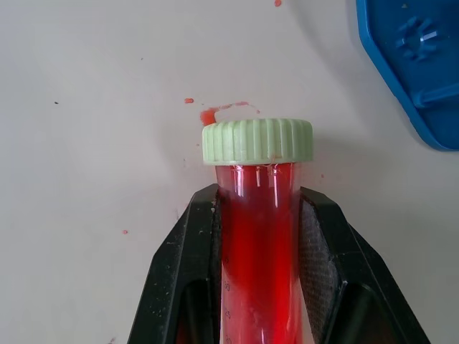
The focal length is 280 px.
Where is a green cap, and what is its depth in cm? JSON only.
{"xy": [251, 141], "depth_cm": 8.5}
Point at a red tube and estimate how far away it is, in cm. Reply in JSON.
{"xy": [259, 195], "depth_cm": 8.7}
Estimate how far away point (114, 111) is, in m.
0.099
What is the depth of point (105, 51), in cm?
9.8
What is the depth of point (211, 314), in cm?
6.5
